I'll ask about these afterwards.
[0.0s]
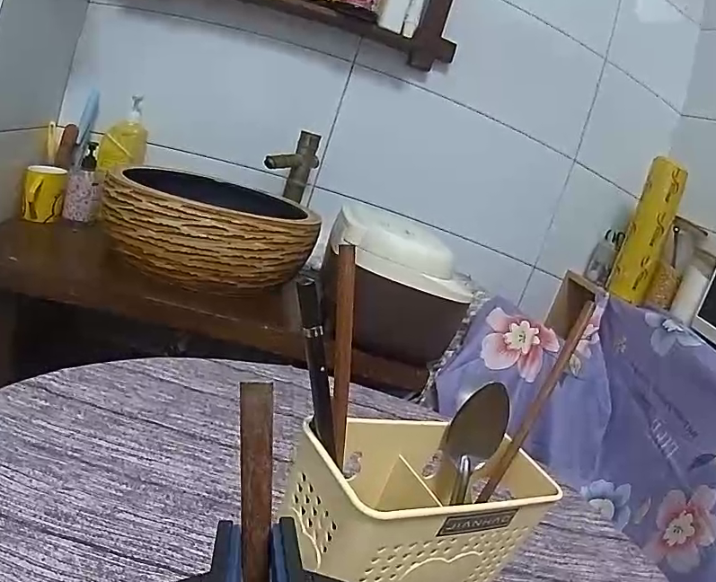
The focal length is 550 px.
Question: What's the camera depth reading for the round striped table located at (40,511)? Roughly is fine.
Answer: 307 millimetres

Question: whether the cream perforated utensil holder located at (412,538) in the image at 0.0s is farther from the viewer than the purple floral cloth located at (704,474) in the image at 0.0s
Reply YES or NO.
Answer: NO

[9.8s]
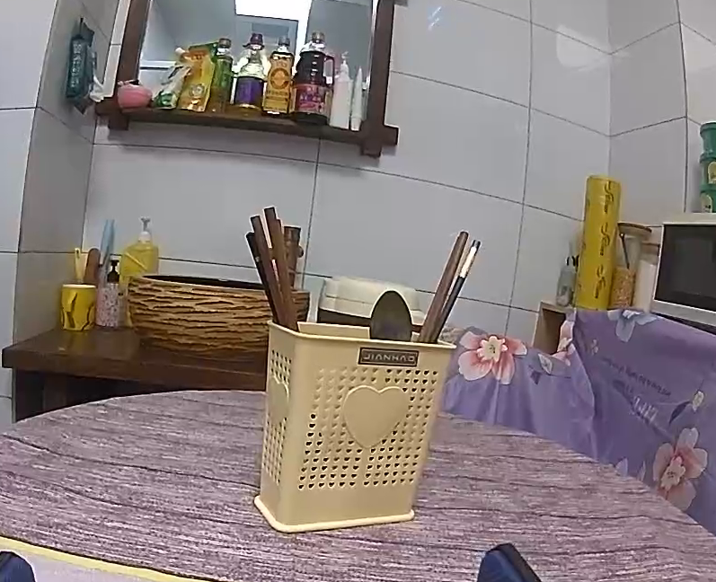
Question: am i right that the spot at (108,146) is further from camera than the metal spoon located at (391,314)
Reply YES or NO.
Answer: YES

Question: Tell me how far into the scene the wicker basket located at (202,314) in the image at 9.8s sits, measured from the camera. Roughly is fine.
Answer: 973 millimetres

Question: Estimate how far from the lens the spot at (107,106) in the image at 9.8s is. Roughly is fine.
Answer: 1262 millimetres

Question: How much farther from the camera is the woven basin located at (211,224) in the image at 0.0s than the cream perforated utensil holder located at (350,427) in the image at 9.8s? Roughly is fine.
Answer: 367 millimetres

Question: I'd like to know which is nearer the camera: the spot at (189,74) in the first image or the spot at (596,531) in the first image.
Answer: The spot at (596,531) in the first image

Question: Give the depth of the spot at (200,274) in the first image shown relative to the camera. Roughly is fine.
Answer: 806 millimetres

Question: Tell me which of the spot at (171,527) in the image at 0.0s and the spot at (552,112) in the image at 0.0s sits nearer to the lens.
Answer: The spot at (171,527) in the image at 0.0s

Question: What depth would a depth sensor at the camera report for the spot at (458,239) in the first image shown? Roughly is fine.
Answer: 1322 millimetres

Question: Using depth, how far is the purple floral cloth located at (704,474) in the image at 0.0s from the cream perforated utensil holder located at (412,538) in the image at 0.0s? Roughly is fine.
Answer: 814 millimetres

